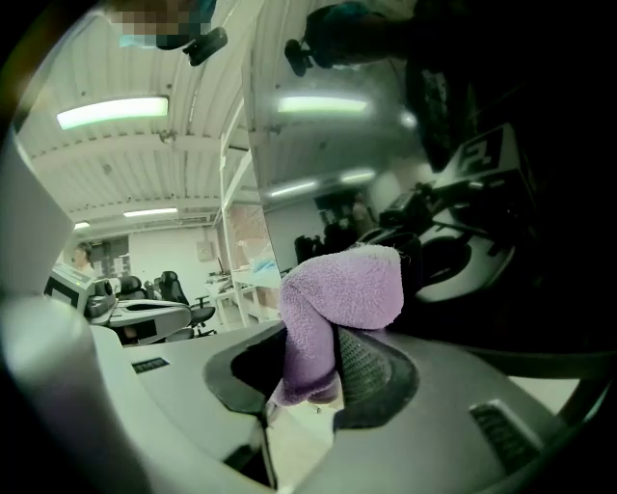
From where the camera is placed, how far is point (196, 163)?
217.0 centimetres

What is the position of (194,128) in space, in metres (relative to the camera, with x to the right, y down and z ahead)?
(-1.705, -1.702, 1.459)

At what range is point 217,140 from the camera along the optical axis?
181.6 cm

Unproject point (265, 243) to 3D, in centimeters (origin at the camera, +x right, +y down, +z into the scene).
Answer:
(-16.1, -0.5, 50.9)

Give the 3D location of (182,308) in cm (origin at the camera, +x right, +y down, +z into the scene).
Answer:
(-18.2, 9.0, 15.9)

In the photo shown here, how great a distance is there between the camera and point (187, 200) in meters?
3.153

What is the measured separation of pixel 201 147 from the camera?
169.4 centimetres

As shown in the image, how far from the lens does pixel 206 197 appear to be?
3480 mm

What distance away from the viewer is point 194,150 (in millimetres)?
1630

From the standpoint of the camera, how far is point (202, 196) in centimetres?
336.8

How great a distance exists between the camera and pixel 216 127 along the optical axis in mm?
1617

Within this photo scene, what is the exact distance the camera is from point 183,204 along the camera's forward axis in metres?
3.095
